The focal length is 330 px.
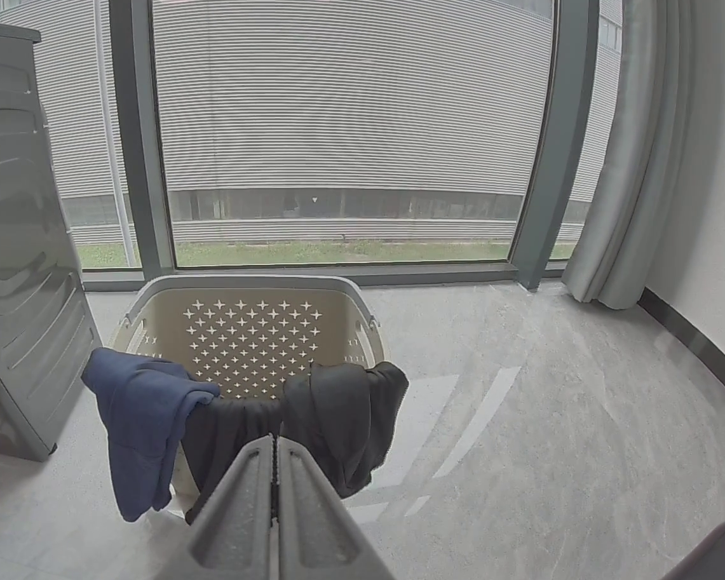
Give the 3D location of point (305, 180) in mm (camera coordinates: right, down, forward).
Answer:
(-183, -373, 1076)

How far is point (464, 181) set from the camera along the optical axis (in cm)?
126.2

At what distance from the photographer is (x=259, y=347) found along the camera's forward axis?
0.634 metres

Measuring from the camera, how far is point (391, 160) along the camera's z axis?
3.707 ft

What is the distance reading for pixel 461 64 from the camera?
1.016m

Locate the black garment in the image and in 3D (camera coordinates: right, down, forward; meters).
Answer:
[343,415], at (-0.017, 0.141, 0.367)

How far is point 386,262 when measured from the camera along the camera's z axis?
1.351 metres

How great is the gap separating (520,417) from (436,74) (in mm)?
1060

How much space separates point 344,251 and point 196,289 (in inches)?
30.98

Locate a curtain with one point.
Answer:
[622, 96]

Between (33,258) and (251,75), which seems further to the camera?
(251,75)

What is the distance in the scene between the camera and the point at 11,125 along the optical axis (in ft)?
1.047

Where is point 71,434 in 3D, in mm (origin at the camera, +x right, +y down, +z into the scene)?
(-620, 349, 519)

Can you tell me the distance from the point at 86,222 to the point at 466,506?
4.544 ft

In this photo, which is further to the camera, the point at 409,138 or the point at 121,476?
the point at 409,138

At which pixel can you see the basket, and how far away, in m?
(253, 285), 0.561 m

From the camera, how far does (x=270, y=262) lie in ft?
3.943

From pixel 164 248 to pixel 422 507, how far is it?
101.8 centimetres

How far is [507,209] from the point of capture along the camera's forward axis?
4.573ft

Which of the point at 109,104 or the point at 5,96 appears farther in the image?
the point at 109,104
